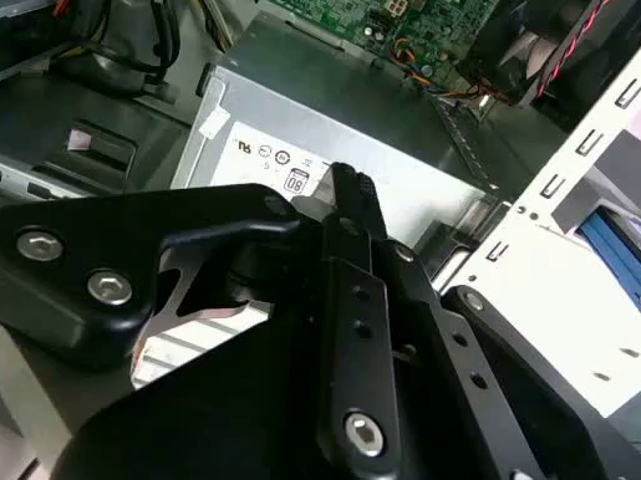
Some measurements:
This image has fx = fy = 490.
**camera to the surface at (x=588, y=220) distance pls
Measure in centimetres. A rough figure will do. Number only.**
36

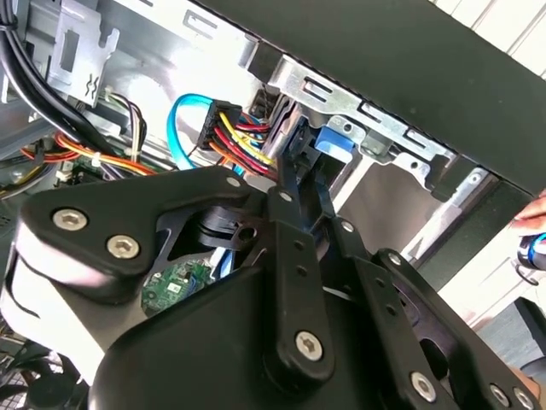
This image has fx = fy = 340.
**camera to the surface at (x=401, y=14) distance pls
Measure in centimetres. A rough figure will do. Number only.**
11

